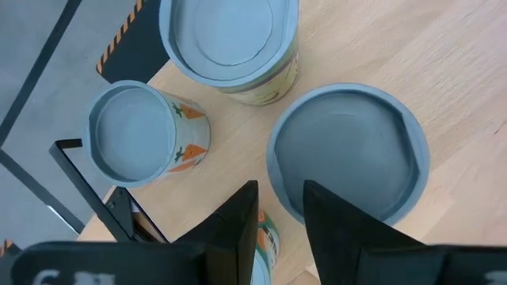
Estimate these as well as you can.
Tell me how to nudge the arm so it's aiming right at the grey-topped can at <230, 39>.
0.9 in left; 2.4 in up

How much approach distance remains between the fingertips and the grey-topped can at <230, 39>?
~1.4 in

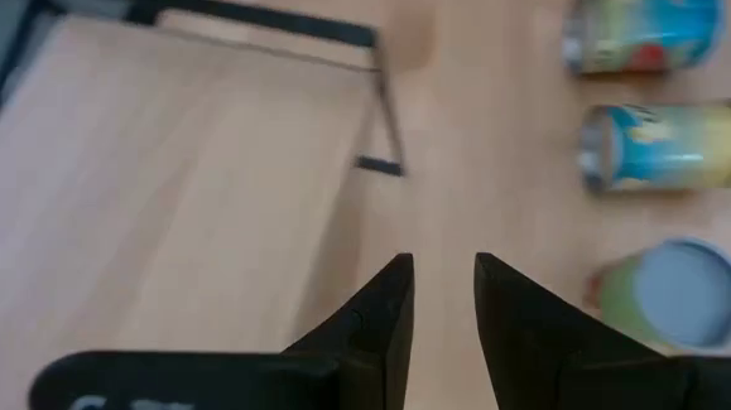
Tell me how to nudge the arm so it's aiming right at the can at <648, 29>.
7.2 in right; 2.8 in up

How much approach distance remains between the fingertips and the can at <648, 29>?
~9.8 in

